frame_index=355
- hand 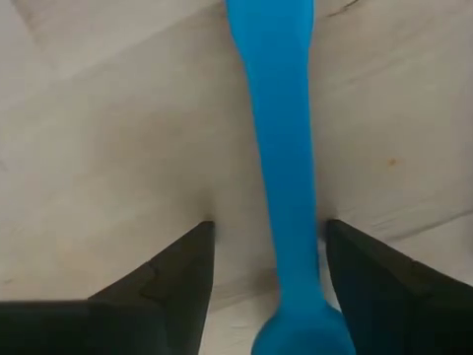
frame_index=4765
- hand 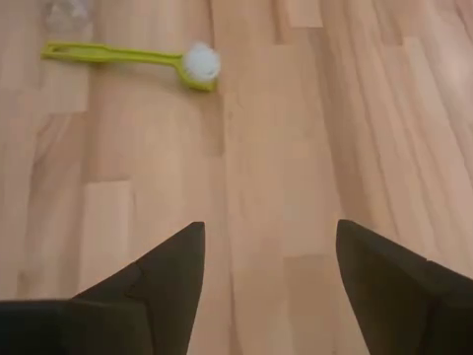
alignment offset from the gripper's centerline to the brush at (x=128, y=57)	Left 0.13 m, up 0.06 m.
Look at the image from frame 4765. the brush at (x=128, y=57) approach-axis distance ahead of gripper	0.27 m.
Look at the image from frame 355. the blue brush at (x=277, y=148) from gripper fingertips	0.03 m.
